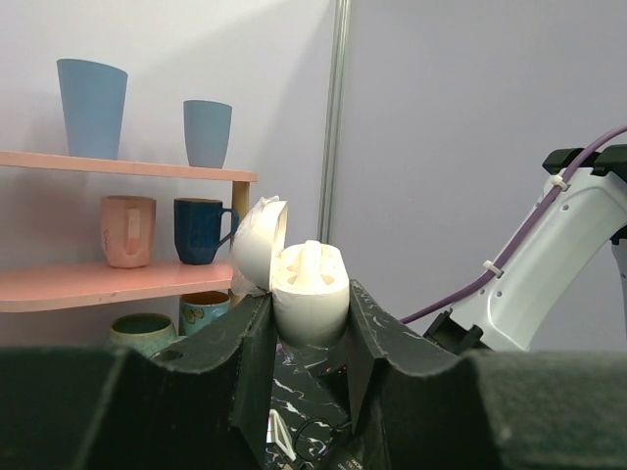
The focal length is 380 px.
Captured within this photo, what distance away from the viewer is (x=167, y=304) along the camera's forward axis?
769mm

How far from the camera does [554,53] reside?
68.7cm

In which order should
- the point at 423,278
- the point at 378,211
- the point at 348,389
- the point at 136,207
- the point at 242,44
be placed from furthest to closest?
the point at 378,211 → the point at 423,278 → the point at 242,44 → the point at 136,207 → the point at 348,389

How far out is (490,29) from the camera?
0.76 meters

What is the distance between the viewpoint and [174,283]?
0.55 metres

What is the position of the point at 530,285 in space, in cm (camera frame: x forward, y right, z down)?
(32.7, 18.6, 4.0)

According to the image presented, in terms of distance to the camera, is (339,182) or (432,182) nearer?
(432,182)

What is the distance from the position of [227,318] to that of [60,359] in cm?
6.7

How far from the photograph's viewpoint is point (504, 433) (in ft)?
0.10

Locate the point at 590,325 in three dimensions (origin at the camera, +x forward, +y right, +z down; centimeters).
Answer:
(71.1, 51.9, 16.4)

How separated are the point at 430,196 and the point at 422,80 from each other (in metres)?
0.27

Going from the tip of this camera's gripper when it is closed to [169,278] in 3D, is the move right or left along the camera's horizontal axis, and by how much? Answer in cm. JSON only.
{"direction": "left", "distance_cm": 21.6}

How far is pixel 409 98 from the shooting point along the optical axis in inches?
35.81

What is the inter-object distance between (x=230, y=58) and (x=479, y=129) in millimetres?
550

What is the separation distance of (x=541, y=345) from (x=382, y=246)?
41.2 centimetres

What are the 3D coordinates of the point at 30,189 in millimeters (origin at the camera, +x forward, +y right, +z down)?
(586, -441, -76)

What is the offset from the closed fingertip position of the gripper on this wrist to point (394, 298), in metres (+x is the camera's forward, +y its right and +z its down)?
(0.828, 0.205, 0.133)

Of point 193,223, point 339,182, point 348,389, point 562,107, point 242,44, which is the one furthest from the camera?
point 339,182

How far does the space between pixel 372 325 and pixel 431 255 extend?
2.783ft

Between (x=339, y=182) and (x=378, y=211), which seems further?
(x=339, y=182)

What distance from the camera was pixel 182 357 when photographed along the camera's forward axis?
73mm

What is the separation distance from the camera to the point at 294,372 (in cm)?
71.0

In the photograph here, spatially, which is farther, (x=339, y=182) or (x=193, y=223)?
(x=339, y=182)

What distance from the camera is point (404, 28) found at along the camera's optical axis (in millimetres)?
902

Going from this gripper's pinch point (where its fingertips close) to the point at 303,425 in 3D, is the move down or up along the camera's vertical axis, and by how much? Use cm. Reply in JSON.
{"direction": "down", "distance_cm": 25.5}

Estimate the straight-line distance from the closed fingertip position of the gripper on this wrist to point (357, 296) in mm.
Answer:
32

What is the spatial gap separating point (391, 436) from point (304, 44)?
103.4 cm
